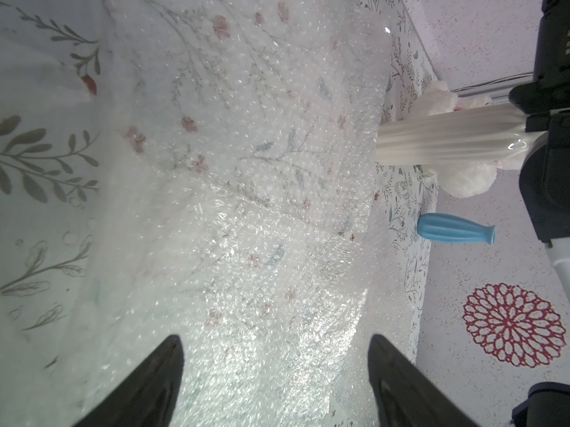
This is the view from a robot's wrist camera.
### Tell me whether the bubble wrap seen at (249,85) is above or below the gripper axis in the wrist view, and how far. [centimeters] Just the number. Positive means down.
-8.6

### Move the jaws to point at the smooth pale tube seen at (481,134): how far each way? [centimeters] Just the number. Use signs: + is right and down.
[+22.6, -4.0]

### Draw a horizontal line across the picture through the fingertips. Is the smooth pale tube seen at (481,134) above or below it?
above

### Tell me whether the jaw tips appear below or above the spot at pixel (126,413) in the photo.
above

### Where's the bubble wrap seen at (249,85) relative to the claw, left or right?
left

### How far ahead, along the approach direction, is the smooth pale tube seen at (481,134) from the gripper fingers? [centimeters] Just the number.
21.0

